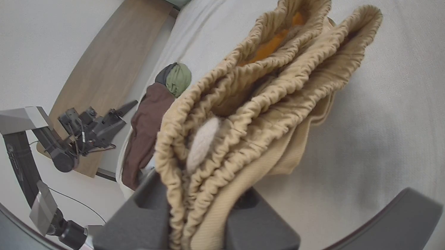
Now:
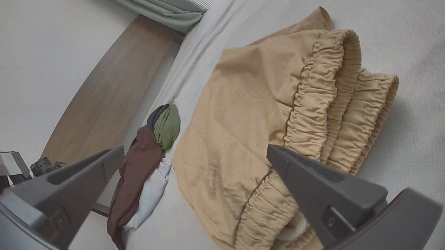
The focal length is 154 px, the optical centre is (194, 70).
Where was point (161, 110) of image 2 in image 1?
[170, 67]
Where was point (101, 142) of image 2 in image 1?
[104, 107]
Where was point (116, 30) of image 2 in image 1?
[114, 1]
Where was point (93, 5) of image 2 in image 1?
out of view
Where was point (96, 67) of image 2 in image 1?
[96, 36]
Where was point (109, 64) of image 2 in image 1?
[109, 34]
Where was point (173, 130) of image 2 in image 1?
[186, 79]
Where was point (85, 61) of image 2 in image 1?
[85, 31]
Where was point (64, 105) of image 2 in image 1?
[66, 74]
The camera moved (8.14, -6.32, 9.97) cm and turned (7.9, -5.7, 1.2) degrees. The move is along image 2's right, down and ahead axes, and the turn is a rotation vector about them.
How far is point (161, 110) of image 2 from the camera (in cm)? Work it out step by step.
Match in image 1: (170, 67)
Lens distortion: small
Without the rotation = (170, 67) rotated by (-7.9, 5.7, -1.2) degrees = (186, 89)
Shift in x = 186 - 161 = 25 px
Pixels from centre = 186 - 194 = -8 px
Depth = (focal length * move right - pixels from centre * move ahead) / shift = (154 * 8.14 - (-8) * 9.97) / 25 = (1253.56 - (-79.76)) / 25 = 1333.32 / 25 = 53.3 cm
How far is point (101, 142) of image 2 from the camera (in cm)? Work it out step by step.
Match in image 1: (104, 107)
Lens distortion: too large to triangulate
Depth by eye ~ 76.6 cm
